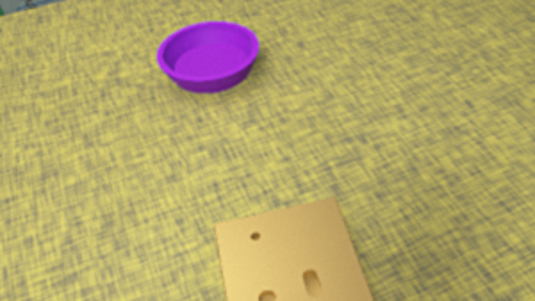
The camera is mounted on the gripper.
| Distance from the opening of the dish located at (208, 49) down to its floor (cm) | 1.2 cm |
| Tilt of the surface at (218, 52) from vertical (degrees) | 89 deg |
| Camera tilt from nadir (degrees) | 46 deg |
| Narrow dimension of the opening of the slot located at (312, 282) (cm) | 0.7 cm |
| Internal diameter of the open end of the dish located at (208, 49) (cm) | 5.7 cm |
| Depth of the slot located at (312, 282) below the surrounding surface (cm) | 0.6 cm |
